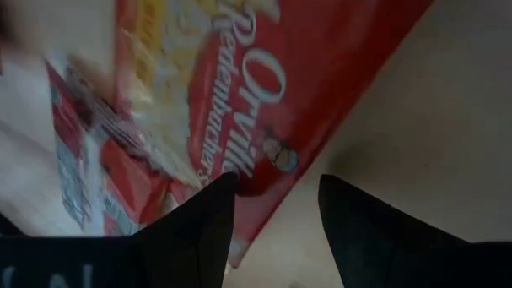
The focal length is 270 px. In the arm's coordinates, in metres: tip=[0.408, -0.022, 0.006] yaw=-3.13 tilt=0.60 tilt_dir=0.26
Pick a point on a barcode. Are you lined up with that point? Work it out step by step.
Barcode: at (122, 217)
Going straight down, the gripper lands at: (281, 186)
Gap right in the image ≈ -0.102 m
Gap up in the image ≈ -0.056 m
Image right, in the arm's axes = (cos(yaw), sin(yaw)) = (cos(-3.13), sin(-3.13)) = (-1.000, -0.012)
Image up, in the arm's axes = (-sin(yaw), cos(yaw)) = (0.012, -1.000)
Move = gap right * image right + gap up * image up = -0.102 * (-1.000, -0.012) + (-0.056) * (0.012, -1.000) = (0.101, 0.057) m
Target = tip + move = (0.408, -0.022) + (0.101, 0.057) = (0.509, 0.035) m
Length of the move = sqrt(0.101^2 + 0.057^2) = 0.116 m
Lined up (within 0.02 m)? 0.116 >= 0.02, so no
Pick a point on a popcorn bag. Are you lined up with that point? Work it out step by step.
Popcorn bag: at (250, 59)
Going straight down, the gripper lands at: (281, 186)
Gap right in the image ≈ -0.008 m
Gap up in the image ≈ 0.051 m
Image right, in the arm's axes = (cos(yaw), sin(yaw)) = (cos(-3.13), sin(-3.13)) = (-1.000, -0.012)
Image up, in the arm's axes = (-sin(yaw), cos(yaw)) = (0.012, -1.000)
Move = gap right * image right + gap up * image up = -0.008 * (-1.000, -0.012) + 0.051 * (0.012, -1.000) = (0.009, -0.051) m
Target = tip + move = (0.408, -0.022) + (0.009, -0.051) = (0.417, -0.073) m
Length of the move = sqrt(0.009^2 + (-0.051)^2) = 0.052 m
Lined up (within 0.02 m)? 0.052 >= 0.02, so no
